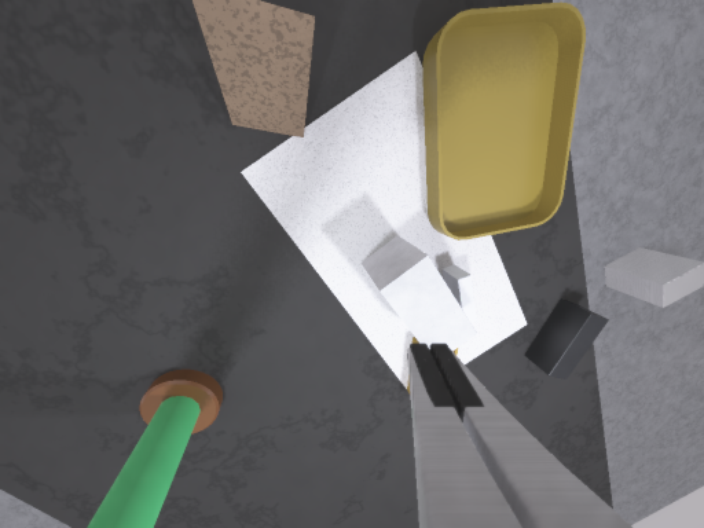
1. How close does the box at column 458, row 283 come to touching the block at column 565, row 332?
16.3 cm
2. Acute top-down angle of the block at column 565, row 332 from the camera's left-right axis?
68°
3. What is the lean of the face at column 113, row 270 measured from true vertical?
90°
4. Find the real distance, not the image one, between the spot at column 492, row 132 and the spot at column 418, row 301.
21.6 cm
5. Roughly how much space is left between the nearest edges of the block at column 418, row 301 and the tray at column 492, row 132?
4.2 cm
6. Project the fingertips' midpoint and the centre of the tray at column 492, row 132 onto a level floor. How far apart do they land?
20.4 cm
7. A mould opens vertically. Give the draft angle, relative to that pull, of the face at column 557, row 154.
0°
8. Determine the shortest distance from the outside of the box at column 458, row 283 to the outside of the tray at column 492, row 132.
4.2 cm
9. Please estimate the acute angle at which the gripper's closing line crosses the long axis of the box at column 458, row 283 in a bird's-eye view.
74°
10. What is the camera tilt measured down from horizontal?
68°
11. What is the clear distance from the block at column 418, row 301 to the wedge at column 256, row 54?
15.1 cm
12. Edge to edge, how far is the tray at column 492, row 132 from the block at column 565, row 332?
16.1 cm
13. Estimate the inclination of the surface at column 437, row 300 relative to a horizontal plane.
0°
